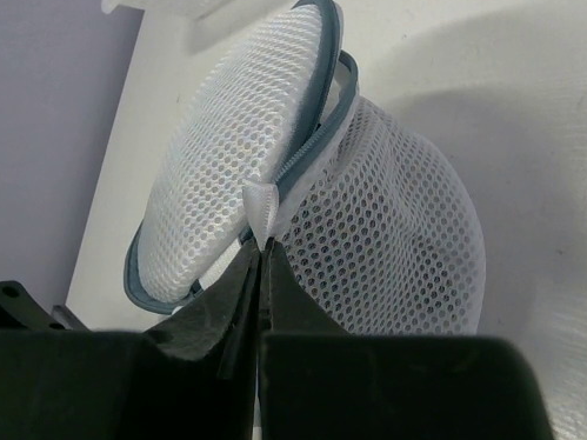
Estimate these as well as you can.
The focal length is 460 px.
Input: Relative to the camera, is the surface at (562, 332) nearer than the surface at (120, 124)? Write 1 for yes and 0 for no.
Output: 1
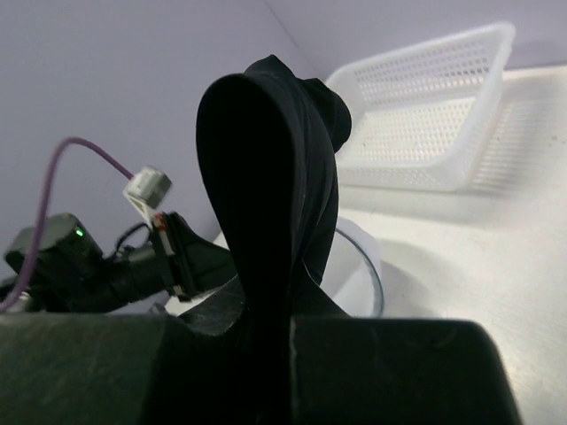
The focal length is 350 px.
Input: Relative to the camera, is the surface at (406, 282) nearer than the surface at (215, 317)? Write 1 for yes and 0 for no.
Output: 0
